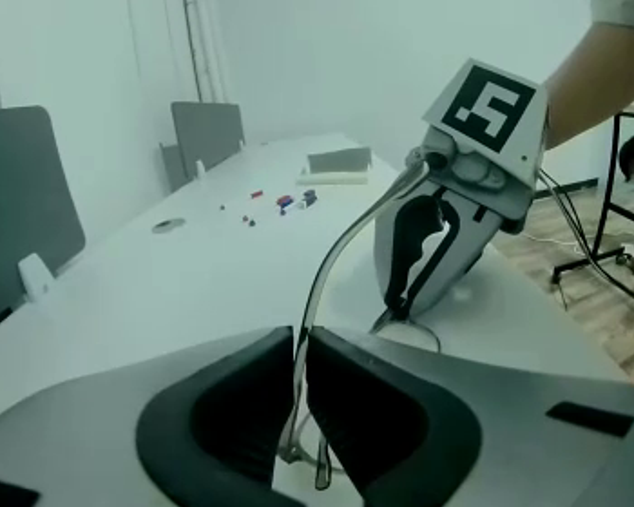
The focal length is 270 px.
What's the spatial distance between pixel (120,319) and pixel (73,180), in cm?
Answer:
Around 38.6 cm.
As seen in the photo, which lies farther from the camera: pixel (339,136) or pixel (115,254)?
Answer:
Pixel (339,136).
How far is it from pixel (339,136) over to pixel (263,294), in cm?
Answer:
Around 122.5 cm.
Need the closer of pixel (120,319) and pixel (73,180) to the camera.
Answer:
Pixel (120,319).
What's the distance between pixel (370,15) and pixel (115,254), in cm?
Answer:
Around 171.0 cm.
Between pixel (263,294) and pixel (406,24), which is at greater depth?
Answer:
Pixel (406,24).
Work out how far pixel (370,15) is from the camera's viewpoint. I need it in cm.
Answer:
Around 119.0 cm.
